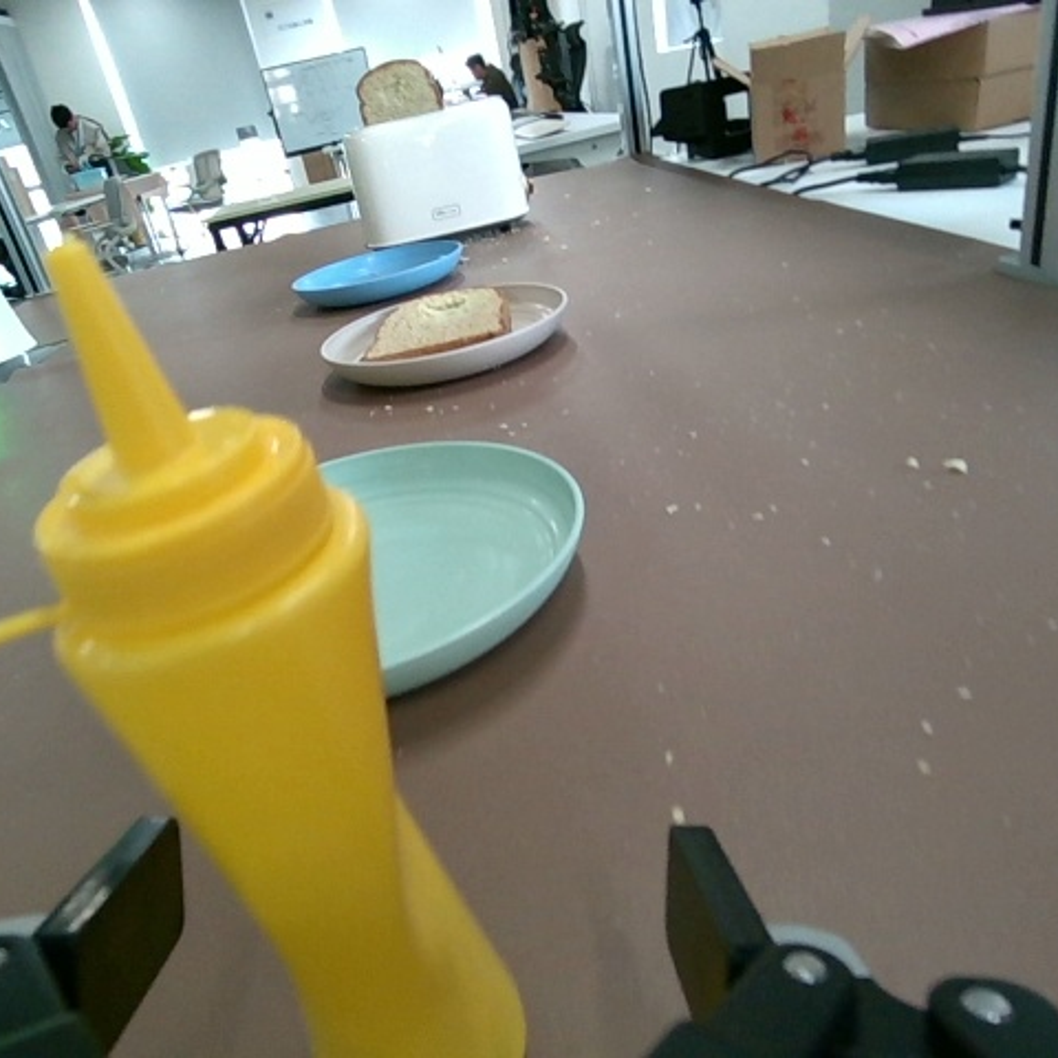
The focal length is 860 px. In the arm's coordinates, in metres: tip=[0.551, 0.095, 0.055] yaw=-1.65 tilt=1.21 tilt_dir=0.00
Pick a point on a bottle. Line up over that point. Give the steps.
Bottle: pixel (263, 706)
Spot straight below the gripper: (496, 1025)
Offset right in the picture ≈ -0.002 m
Offset up in the picture ≈ -0.038 m (as if seen from straight overhead; perspective puts the point's pixel above the landing spot)
Picture right, in the arm's axes = (cos(yaw), sin(yaw)) = (cos(-1.65), sin(-1.65)) = (-0.079, -0.997)
Picture up, in the arm's axes = (-sin(yaw), cos(yaw)) = (0.997, -0.079)
Move = offset right · picture right + offset up · picture up = -0.002 · (-0.079, -0.997) + (-0.038) · (0.997, -0.079) = (-0.038, 0.005) m
New position = tip + move = (0.551, 0.095) + (-0.038, 0.005) = (0.513, 0.100) m
Length of the move = √((-0.038)² + 0.005²) = 0.038 m
Lined up already (within 0.02 m)? 0.038 ≥ 0.02, so no
